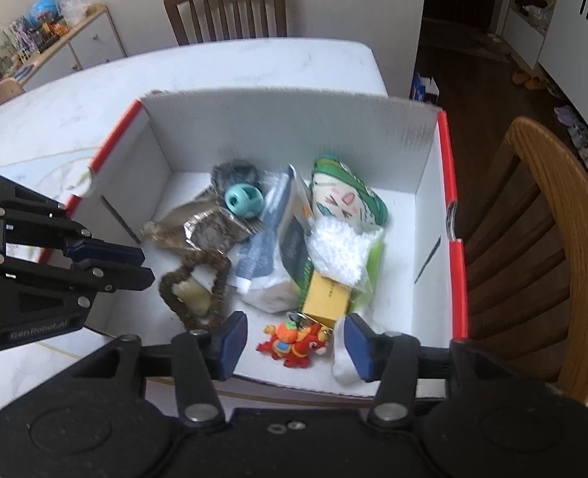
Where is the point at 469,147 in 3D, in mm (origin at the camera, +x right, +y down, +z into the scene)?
(867, -457, 1377)

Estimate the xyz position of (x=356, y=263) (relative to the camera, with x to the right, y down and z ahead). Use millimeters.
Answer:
(44, 17, 221)

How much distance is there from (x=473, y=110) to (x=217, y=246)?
1.827 metres

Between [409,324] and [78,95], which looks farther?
[78,95]

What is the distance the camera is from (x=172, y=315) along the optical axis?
0.871ft

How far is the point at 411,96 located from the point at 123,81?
1298 mm

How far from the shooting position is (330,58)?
47.1 cm

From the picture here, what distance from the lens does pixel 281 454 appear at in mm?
46

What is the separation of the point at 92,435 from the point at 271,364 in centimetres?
20.6

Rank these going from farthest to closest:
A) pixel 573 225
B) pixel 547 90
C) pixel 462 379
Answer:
pixel 547 90, pixel 573 225, pixel 462 379

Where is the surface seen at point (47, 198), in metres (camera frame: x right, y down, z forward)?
(-0.162, -0.027, 0.164)

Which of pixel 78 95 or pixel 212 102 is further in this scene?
pixel 78 95

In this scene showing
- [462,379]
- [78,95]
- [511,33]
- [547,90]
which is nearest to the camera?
[462,379]

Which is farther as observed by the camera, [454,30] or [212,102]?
[454,30]

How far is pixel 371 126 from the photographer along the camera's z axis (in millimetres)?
256

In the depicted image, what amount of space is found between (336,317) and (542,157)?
37.9 centimetres

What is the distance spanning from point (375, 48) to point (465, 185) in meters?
0.705

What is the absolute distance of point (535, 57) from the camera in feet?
5.234

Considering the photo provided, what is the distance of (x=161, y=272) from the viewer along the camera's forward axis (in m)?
0.289

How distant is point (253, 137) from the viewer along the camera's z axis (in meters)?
0.294

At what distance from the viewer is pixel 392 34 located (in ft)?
3.506

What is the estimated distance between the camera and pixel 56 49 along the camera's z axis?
2.438ft

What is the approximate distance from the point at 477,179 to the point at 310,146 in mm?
1296
